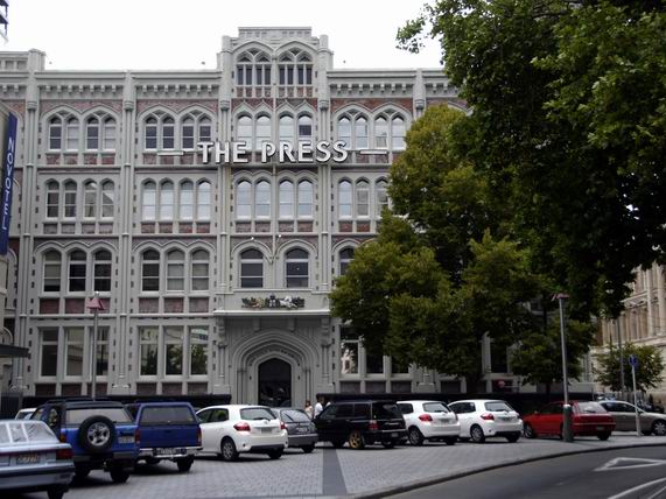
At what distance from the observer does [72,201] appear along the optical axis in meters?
42.3

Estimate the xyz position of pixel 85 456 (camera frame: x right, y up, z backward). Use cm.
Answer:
(-488, -409, -1676)

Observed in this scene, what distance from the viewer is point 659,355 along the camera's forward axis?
6399 centimetres

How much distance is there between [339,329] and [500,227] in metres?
9.81

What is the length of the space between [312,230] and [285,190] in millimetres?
2465

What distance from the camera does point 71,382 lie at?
134 ft

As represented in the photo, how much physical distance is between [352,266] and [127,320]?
1245 centimetres

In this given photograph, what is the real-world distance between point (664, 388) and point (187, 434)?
193 feet

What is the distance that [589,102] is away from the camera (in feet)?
47.0

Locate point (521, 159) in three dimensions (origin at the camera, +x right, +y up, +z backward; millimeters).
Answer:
(4255, 2036, -19301)

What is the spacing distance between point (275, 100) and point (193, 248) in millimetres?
8620

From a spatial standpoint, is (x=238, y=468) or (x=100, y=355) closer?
(x=238, y=468)

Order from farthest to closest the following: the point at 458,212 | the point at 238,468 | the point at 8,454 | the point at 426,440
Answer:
the point at 458,212 > the point at 426,440 > the point at 238,468 > the point at 8,454

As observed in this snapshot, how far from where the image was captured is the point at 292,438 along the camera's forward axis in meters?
25.2

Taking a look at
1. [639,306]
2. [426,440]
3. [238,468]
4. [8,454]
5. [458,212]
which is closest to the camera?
[8,454]

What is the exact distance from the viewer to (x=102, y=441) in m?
16.9

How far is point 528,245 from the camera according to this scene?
2247cm

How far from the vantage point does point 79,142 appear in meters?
42.6

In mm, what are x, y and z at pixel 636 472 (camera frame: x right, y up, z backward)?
(6752, -4974, -19128)

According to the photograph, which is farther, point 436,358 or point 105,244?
point 105,244

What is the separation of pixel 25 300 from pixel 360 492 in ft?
99.5

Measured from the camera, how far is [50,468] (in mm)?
14352

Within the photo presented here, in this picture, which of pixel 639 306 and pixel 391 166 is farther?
pixel 639 306
